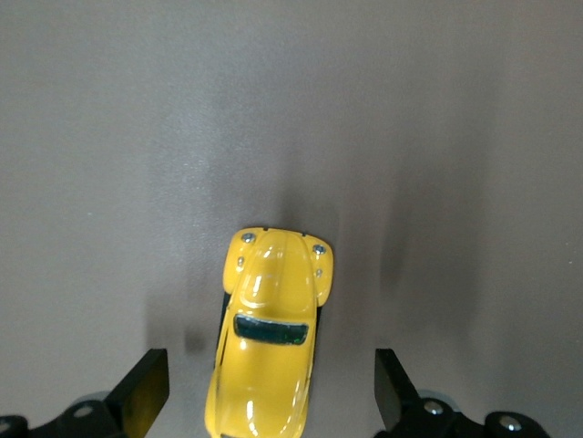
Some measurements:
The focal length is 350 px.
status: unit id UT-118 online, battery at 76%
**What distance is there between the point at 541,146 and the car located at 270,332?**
0.153 m

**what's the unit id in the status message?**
UT-118

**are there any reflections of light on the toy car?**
yes, a few bright highlights

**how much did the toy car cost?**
can't tell from the photo

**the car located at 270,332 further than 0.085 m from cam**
yes

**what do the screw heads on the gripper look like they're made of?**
shiny metal

